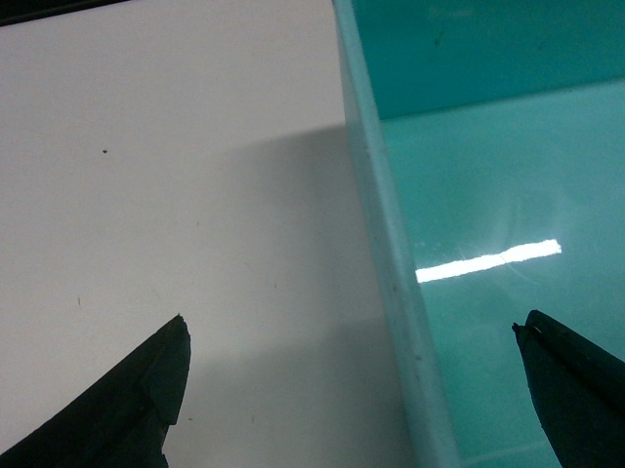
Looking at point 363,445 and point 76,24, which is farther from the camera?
point 76,24

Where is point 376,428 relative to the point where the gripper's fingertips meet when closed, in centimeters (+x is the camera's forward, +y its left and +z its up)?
(5.7, -1.3, -5.2)

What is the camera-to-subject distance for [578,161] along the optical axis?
186 millimetres

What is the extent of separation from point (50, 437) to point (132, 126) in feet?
0.577

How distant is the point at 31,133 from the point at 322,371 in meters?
0.189

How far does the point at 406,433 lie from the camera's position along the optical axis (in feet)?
0.496

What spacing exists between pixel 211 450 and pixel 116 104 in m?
0.176

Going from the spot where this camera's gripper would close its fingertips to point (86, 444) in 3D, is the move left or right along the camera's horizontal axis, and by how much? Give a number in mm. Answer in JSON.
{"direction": "left", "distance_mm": 46}

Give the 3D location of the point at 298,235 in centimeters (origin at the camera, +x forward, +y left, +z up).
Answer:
(18.5, 1.1, 0.4)

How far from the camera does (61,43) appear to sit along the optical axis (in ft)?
0.718

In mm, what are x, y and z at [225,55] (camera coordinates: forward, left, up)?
(218, 53, 105)

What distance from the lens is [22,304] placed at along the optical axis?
0.171 metres

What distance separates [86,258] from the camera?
0.585 ft

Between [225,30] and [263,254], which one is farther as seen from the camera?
[225,30]

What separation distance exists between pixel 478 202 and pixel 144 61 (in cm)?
19.1

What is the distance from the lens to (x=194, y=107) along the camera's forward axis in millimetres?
207

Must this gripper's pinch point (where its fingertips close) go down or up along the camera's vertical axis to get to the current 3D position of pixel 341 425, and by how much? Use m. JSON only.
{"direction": "down", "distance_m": 0.051}

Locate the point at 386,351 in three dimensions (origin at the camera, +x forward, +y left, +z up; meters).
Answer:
(0.167, -0.027, -0.046)

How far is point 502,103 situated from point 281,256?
0.131m

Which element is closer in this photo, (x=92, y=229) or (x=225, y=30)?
(x=92, y=229)

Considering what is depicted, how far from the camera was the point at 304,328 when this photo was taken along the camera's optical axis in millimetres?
170

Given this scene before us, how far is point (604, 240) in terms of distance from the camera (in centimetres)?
19.1

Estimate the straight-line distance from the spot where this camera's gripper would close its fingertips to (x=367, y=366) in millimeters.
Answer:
71

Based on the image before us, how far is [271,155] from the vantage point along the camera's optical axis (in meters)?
0.198

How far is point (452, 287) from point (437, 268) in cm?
1.0
